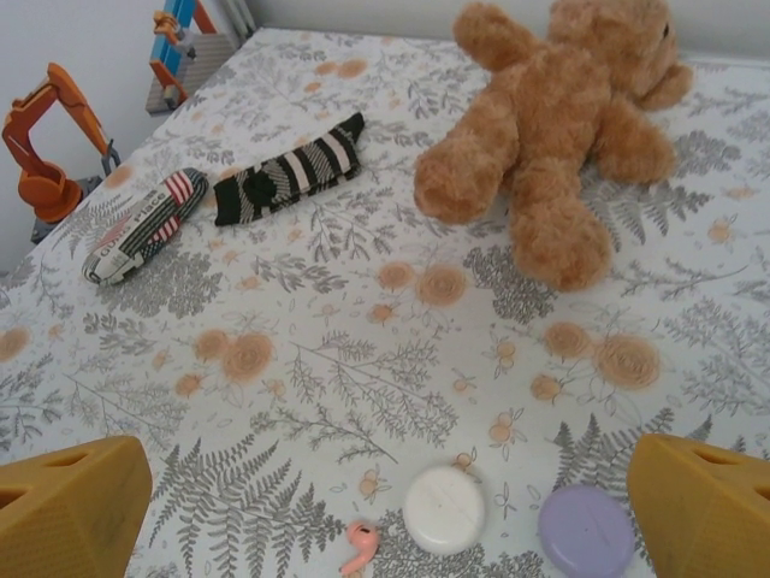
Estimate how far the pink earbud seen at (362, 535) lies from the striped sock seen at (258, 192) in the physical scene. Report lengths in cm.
Measured in 3D, the distance from the striped sock seen at (258, 192) to the pink earbud seen at (362, 535) is 34.8 cm.
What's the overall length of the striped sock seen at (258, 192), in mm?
The estimate for the length of the striped sock seen at (258, 192) is 162 mm.
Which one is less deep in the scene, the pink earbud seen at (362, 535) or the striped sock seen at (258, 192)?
Comparing the pink earbud seen at (362, 535) and the striped sock seen at (258, 192), the smaller distance from the camera belongs to the pink earbud.
